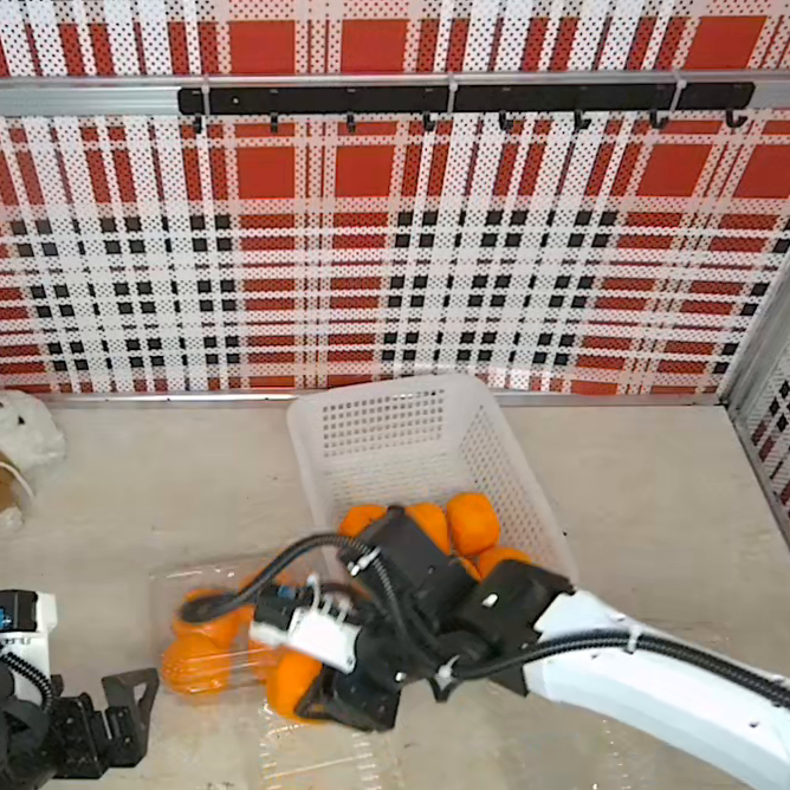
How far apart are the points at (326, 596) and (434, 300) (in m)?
0.61
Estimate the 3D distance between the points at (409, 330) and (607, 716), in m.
0.77
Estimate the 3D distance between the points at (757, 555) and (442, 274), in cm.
52.6
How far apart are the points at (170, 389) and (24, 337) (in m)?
0.22
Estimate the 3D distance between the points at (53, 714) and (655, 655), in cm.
41.1
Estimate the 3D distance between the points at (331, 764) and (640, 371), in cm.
73.6
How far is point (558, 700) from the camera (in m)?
0.56
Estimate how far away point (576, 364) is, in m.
1.25
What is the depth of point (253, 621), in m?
0.70
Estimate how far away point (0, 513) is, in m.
1.06
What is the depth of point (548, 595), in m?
0.58
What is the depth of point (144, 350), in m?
1.24
